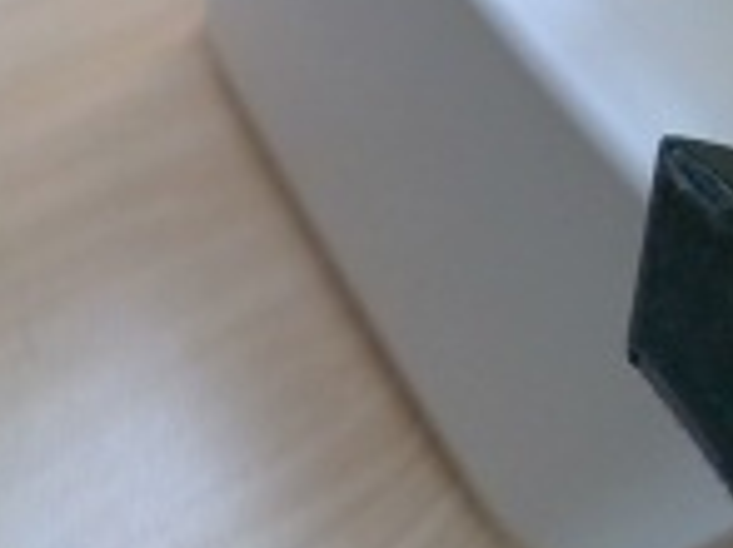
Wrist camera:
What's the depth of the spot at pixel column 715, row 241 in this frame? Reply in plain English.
Relative to the camera, the spot at pixel column 715, row 241 sits at a depth of 3.9in.

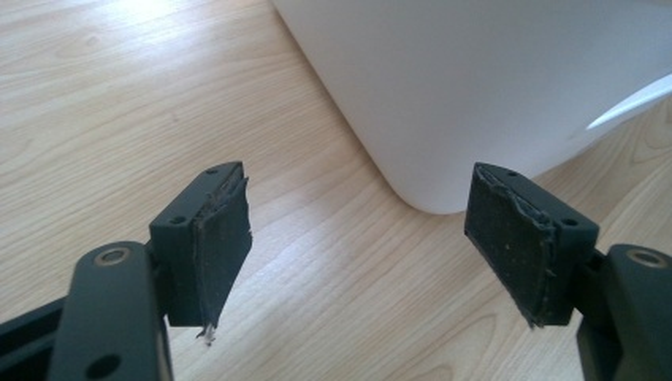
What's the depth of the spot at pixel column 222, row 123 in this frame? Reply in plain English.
Relative to the camera, the spot at pixel column 222, row 123 sits at a depth of 8.7in.

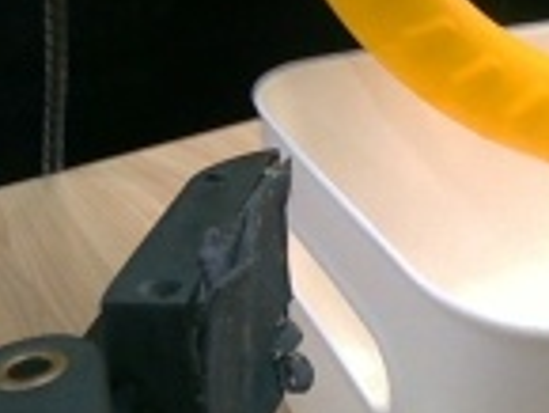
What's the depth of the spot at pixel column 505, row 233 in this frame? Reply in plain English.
Relative to the camera, the spot at pixel column 505, row 233 sits at a depth of 15.6in.

